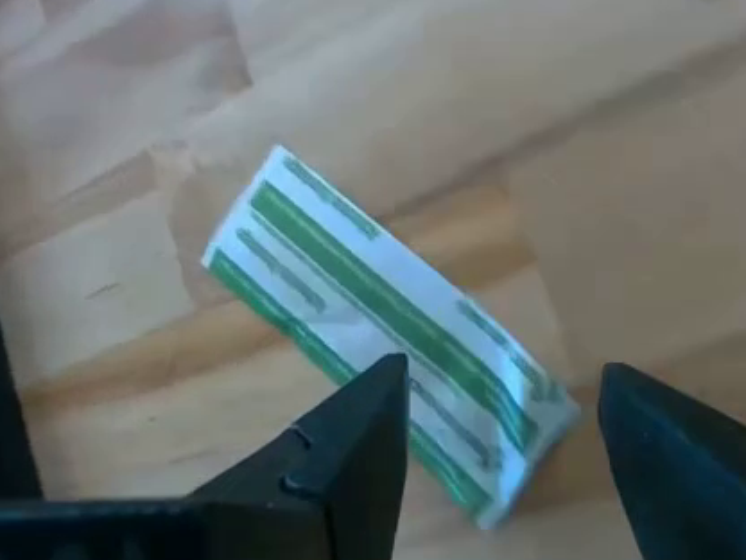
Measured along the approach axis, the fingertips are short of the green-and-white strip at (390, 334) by 13 mm.
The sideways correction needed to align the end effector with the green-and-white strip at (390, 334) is 24 mm to the left.
